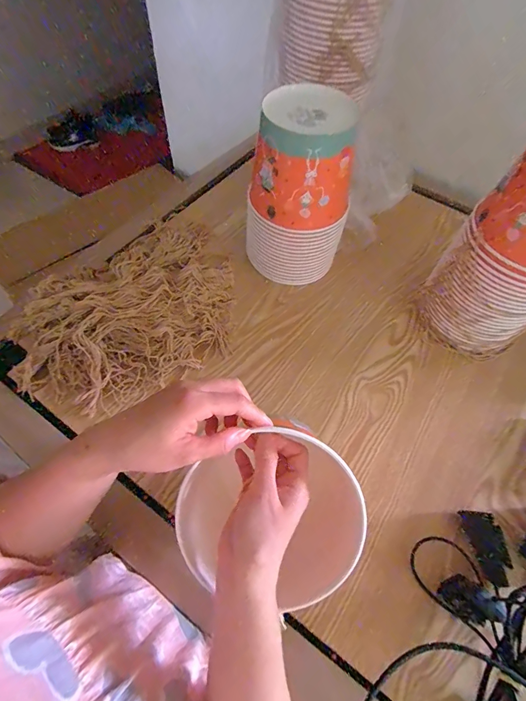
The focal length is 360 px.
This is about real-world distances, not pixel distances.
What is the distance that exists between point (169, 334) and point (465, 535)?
470mm

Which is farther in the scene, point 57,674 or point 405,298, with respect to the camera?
point 405,298

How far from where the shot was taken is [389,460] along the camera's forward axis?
19.36 inches

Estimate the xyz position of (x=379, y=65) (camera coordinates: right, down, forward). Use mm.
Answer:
(231, -567, 714)

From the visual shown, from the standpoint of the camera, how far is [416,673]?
1.241 feet

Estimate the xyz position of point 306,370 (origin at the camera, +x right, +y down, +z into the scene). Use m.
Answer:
(0.068, 0.030, 0.553)

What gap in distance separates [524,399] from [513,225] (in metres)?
0.275

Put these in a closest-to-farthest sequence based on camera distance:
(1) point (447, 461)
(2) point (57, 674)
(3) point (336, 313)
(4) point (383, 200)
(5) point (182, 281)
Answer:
(2) point (57, 674) < (1) point (447, 461) < (5) point (182, 281) < (3) point (336, 313) < (4) point (383, 200)

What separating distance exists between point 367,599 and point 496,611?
0.132 metres

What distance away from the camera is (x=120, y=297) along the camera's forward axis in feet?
1.733

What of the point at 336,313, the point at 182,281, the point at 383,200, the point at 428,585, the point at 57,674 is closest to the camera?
the point at 57,674

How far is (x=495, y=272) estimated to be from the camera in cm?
46.7

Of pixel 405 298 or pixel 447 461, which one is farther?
pixel 405 298

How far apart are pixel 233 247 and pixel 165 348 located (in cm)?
25.5

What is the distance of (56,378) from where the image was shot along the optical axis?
51.4 cm

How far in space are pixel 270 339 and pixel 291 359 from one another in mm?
49

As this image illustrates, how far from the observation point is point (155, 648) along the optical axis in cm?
32.8

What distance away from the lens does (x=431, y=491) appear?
47.1 cm

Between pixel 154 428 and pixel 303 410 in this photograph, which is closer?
pixel 154 428

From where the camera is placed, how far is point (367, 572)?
1.385 feet

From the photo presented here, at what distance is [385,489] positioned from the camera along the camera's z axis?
0.470 meters

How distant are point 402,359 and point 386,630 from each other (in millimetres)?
351

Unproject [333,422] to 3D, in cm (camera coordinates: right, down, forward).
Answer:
(10.0, 10.2, 51.1)
